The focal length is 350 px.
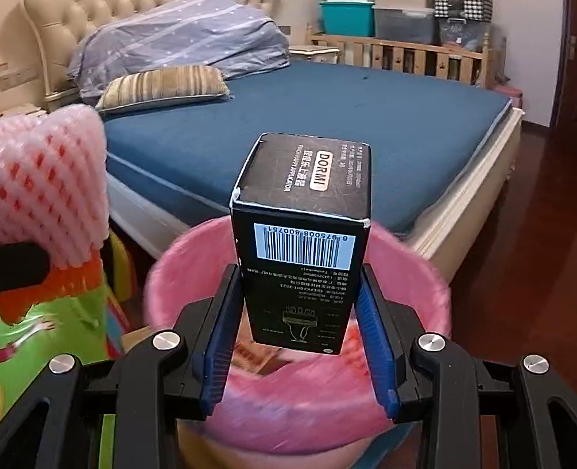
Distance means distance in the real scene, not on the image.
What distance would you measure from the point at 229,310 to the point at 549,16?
3769mm

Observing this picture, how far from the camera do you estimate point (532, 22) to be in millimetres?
2310

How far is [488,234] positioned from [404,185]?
1.090 meters

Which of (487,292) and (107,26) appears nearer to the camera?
(487,292)

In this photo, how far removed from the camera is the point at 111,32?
1.373m

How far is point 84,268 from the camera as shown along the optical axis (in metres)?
0.141

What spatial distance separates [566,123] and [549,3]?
1171mm

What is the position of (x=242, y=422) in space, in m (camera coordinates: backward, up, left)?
(-0.180, -0.108, 0.026)

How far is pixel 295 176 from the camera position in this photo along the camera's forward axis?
10.3cm

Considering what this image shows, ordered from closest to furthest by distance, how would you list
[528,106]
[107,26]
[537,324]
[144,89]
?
1. [537,324]
2. [144,89]
3. [107,26]
4. [528,106]

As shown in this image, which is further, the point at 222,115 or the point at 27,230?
the point at 222,115

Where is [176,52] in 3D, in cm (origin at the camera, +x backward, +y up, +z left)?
(-156.5, 91.2, 58.3)

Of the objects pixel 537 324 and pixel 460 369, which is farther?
pixel 537 324

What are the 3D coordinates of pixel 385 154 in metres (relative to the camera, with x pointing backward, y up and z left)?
(-0.837, 0.194, -0.241)

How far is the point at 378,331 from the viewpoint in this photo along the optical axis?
0.091 meters

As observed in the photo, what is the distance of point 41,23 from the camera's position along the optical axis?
133.0 centimetres

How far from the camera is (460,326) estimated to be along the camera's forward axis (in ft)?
3.611

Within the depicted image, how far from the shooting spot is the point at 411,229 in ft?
2.264

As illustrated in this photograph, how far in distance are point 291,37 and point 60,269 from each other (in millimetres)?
3279

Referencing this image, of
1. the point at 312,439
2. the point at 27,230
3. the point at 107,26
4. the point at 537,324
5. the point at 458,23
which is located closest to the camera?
the point at 27,230

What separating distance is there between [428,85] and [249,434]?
1.769 m

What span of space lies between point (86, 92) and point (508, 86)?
3.337m

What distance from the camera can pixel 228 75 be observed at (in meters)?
1.721
